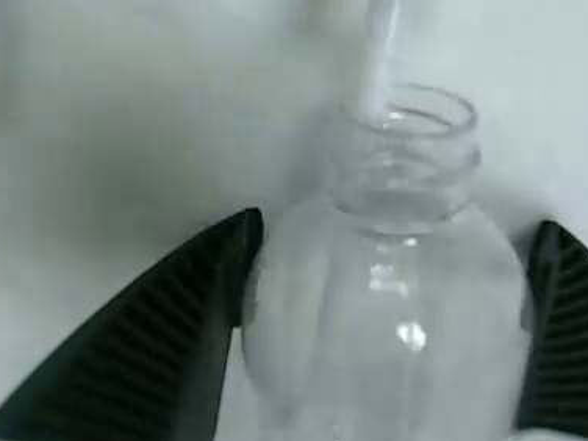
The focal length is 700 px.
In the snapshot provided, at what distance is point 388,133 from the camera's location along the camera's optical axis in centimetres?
12.4

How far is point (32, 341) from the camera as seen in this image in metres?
0.158

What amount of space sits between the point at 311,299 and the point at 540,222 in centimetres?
4.8

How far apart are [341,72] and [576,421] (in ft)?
0.225

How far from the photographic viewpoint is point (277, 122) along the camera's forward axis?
13.0 centimetres

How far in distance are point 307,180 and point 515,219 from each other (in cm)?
4.1

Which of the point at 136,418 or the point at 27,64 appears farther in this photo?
the point at 27,64

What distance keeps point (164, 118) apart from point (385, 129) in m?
0.041

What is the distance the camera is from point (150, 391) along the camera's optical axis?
0.310ft

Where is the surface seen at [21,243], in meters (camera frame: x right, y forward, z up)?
(-0.055, 0.146, -0.004)

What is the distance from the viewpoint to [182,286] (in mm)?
111

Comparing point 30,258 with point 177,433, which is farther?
point 30,258

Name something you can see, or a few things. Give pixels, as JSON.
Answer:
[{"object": "open-necked bottle", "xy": [380, 304]}]

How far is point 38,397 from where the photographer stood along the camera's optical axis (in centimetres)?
9.0

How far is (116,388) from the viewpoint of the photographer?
0.308 feet

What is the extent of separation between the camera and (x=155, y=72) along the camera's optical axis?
12.7 cm

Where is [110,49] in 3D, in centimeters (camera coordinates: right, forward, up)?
(-3.3, 12.6, 3.1)
